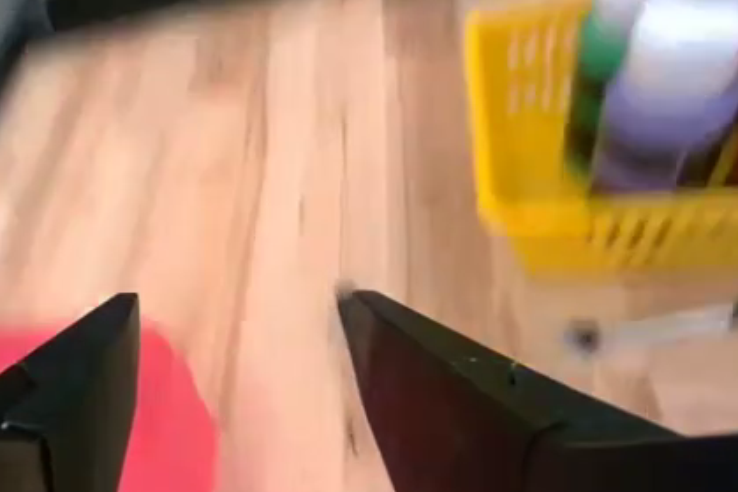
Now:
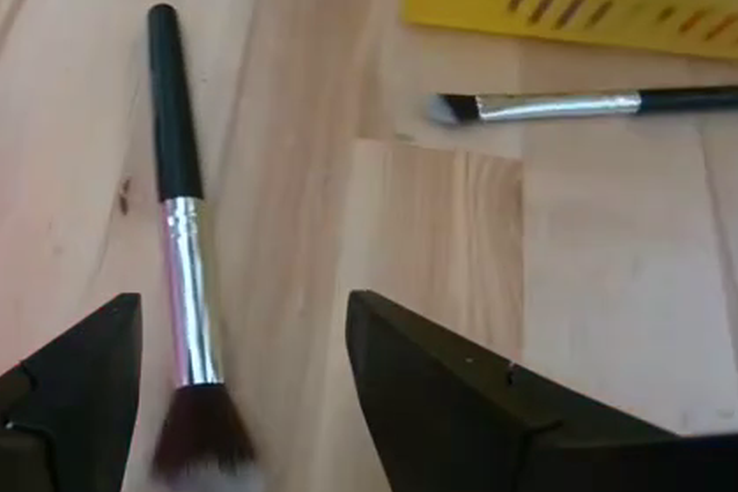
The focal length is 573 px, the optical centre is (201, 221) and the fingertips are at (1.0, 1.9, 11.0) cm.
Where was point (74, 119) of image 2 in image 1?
[302, 384]
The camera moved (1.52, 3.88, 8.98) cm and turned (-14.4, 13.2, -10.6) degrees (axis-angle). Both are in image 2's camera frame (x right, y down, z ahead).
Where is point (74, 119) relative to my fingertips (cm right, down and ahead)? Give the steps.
In image 1: (302, 384)
Lens distortion: small
Corrected for the turn = (302, 384) rotated by (14.4, -13.2, 10.6) degrees = (151, 238)
Disparity in y = 238 − 119 = 119 px
Pixels from centre = 238 − 221 = 17 px
Depth = (focal length × move down − pixels from centre × move ahead) ÷ disparity = (573 × 3.88 − 17 × 8.98) ÷ 119 = (2223.24 − 152.66) ÷ 119 = 2070.58 ÷ 119 = 17.4 cm
Right of the camera = (x − centre x) × depth ÷ focal length = (74 − 201) × 17.4 ÷ 573 = -3.9 cm
Down from the camera = (y − centre y) × depth ÷ focal length = (119 − 221) × 17.4 ÷ 573 = -3.1 cm
Offset = (right, down, depth) − fingertips = (-3.9, -3.1, 17.4) − (1.0, 1.9, 11.0) = (-4.9, -5.0, 6.4) cm
Would the fingertips close on that exact spot? no
